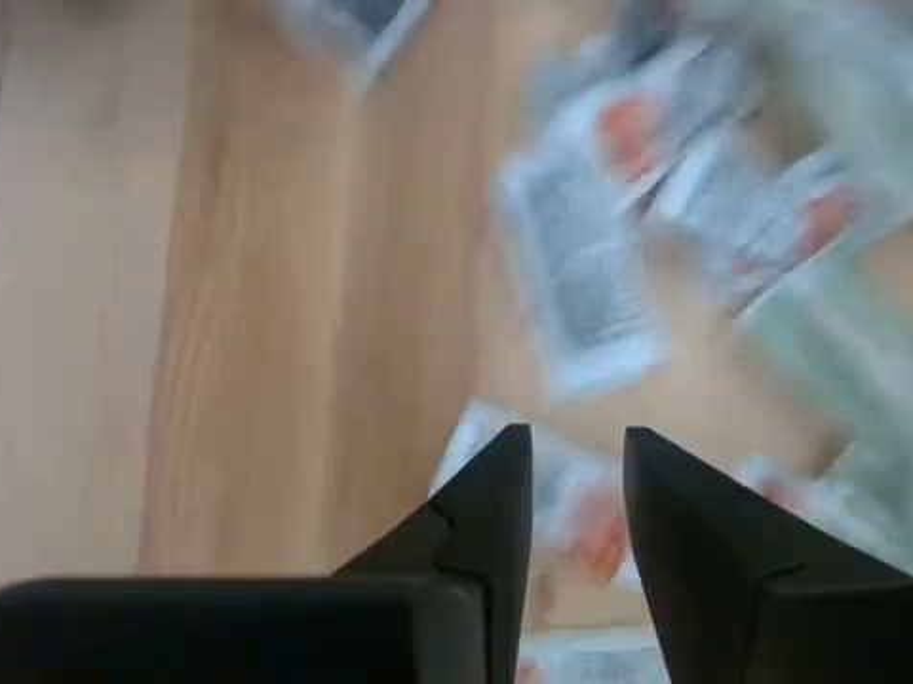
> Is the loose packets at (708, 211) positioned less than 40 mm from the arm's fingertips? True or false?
False
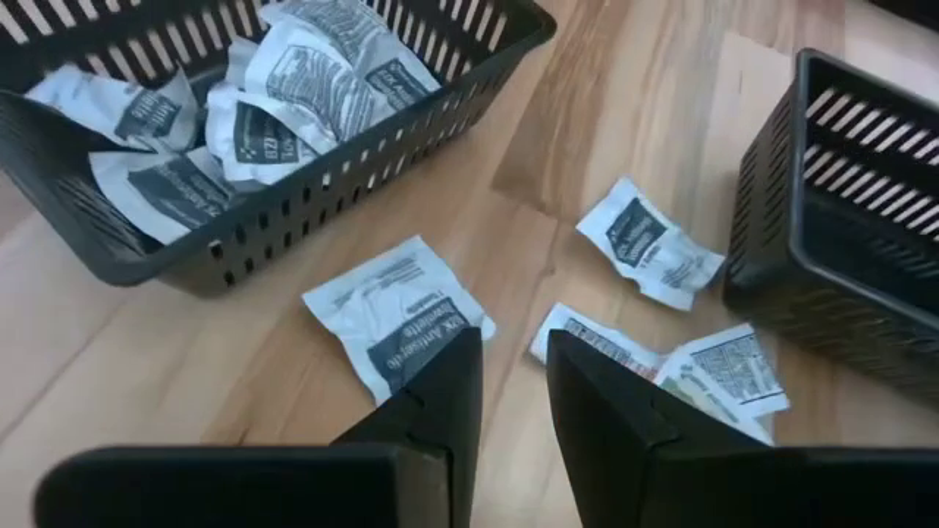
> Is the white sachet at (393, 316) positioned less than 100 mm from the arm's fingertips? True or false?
True
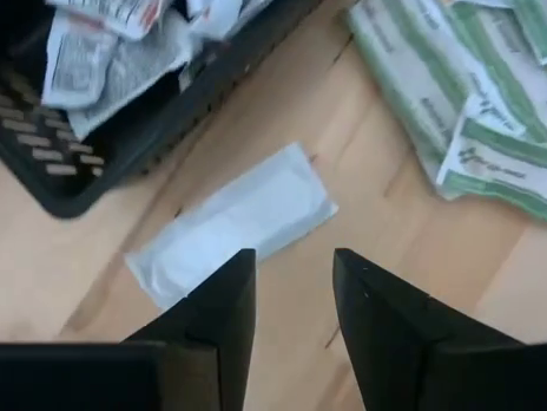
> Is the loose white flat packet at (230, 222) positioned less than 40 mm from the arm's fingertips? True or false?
False
